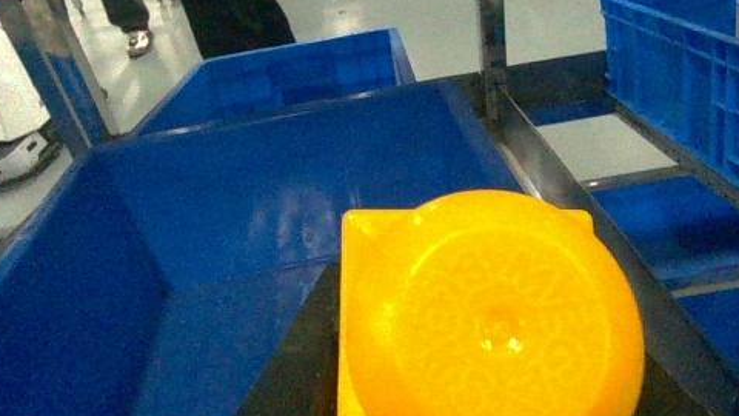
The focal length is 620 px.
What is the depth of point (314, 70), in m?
0.977
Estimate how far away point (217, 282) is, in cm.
63.6
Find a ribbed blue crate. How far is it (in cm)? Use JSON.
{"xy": [693, 73], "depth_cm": 70.9}
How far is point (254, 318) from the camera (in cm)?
58.2
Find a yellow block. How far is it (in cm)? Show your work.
Location: (487, 350)
Opposite edges: (339, 347), (644, 347)
Apparent size = 644 - 339 = 305 px
True size ≈ 3.1 cm
Distance from the camera = focal length * true size / apparent size = 620 * 3.1 / 305 = 6.3 cm
